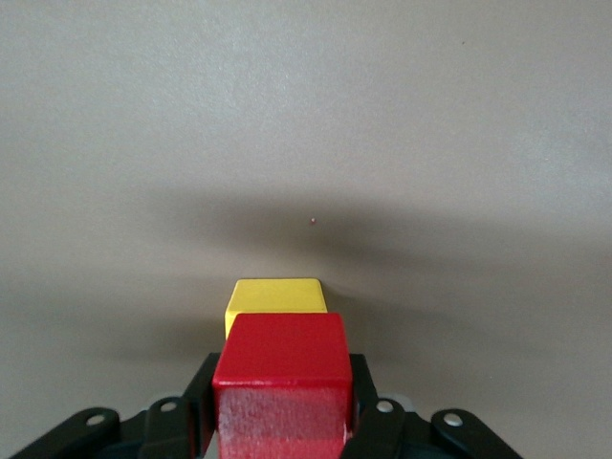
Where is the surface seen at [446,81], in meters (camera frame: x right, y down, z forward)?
(0.076, -0.084, 0.204)

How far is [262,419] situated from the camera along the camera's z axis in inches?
5.13

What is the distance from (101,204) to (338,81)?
149 millimetres

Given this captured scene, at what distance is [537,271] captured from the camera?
234mm

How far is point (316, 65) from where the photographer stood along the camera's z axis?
0.198 m

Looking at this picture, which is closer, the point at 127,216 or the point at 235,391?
the point at 235,391

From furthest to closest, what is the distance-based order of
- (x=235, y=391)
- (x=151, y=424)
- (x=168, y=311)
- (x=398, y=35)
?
(x=168, y=311)
(x=398, y=35)
(x=235, y=391)
(x=151, y=424)

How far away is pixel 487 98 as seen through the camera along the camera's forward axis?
20.8 cm

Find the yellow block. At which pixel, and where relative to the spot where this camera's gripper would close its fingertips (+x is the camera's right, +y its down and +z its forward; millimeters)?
(274, 295), offset (-8, -29, 35)

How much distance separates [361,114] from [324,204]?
0.178ft

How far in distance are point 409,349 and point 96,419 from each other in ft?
0.613

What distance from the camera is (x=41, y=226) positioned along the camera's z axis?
20.8 cm

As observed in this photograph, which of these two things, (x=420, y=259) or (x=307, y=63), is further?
(x=420, y=259)

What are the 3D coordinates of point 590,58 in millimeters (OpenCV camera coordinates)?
(158, -98, 206)

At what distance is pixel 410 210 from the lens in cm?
22.0

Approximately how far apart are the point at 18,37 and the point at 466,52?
233 millimetres

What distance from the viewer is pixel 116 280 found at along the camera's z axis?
8.59 inches

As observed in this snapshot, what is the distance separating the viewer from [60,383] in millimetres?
231
